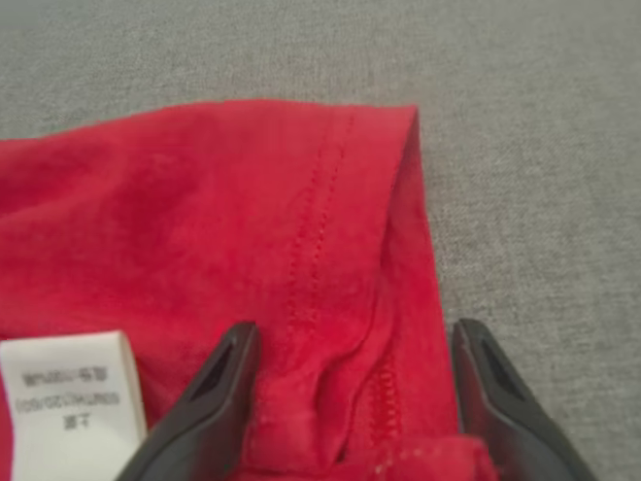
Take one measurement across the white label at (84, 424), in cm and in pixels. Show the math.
Actual size ~ 2.3 cm
Edges: (13, 431), (144, 419)
Size in pixels = sqrt((144 - 13)**2 + (431 - 419)**2) = 132 px
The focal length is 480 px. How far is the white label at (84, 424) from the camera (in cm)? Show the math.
Depth = focal length * actual size / size in pixels = 480 * 2.3 / 132 = 8.4 cm
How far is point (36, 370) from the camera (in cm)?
7.8
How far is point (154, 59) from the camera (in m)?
0.178
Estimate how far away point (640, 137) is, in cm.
12.0
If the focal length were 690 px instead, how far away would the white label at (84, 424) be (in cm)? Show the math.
Depth = focal length * actual size / size in pixels = 690 * 2.3 / 132 = 12.0 cm
